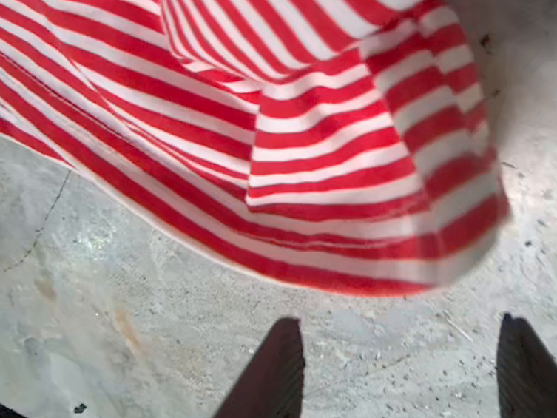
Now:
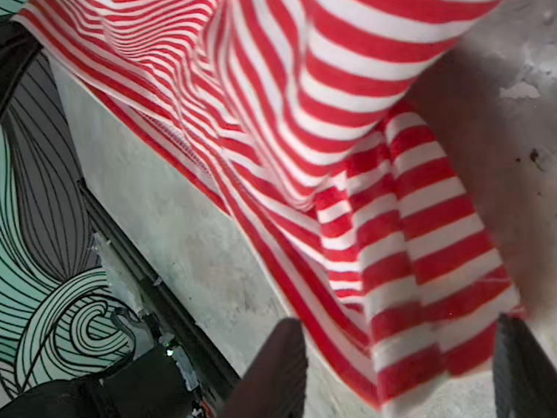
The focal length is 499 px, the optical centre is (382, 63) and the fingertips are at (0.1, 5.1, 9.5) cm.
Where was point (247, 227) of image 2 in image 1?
[65, 143]
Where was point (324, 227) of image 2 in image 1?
[285, 134]
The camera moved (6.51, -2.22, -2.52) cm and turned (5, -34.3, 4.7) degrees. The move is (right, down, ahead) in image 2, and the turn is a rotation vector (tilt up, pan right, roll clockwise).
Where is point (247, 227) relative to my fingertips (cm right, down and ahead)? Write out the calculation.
Same point in image 1: (65, 143)
Lens distortion: small
With the camera's turn undone = (65, 143) rotated by (-5, 34.3, -4.7) degrees = (404, 184)
Shift in x = 404 − 247 = 157 px
Pixels from centre = 404 − 382 = 22 px
Depth = (focal length × move right − pixels from centre × move ahead) / shift = (499 × 6.51 − 22 × (-2.52)) / 157 = (3248.49 − (-55.44)) / 157 = 3303.93 / 157 = 21.0 cm
Right of the camera ≈ -5.7 cm
Down from the camera ≈ 6.5 cm
From the fingertips = (right, down, depth) − fingertips = (-5.7, 6.5, 21.0) − (0.1, 5.1, 9.5) = (-5.8, 1.4, 11.5) cm
Between the fingers? no
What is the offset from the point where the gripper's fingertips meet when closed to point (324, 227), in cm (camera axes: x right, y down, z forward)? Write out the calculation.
Same point in image 1: (285, 134)
Lens distortion: small
With the camera's turn undone = (285, 134) rotated by (-5, 34.3, -4.7) degrees = (607, 182)
Shift in x = 607 − 324 = 283 px
Pixels from centre = 607 − 382 = 225 px
Depth = (focal length × move right − pixels from centre × move ahead) / shift = (499 × 6.51 − 225 × (-2.52)) / 283 = (3248.49 − (-567)) / 283 = 3815.49 / 283 = 13.5 cm
Right of the camera ≈ -1.6 cm
Down from the camera ≈ 4.1 cm
From the fingertips = (right, down, depth) − fingertips = (-1.6, 4.1, 13.5) − (0.1, 5.1, 9.5) = (-1.7, -1.0, 4.0) cm
Between the fingers? no
